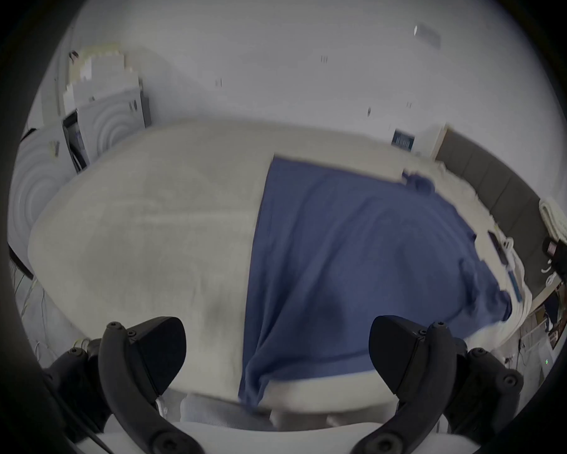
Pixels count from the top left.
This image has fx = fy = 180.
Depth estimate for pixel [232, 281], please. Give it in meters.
0.214

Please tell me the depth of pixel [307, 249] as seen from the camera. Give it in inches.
10.4

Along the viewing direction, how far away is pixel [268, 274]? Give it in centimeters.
22.5

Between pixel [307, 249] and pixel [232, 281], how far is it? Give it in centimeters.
11.9

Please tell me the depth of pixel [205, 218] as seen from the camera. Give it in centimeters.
28.8

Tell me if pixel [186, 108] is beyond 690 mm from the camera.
yes

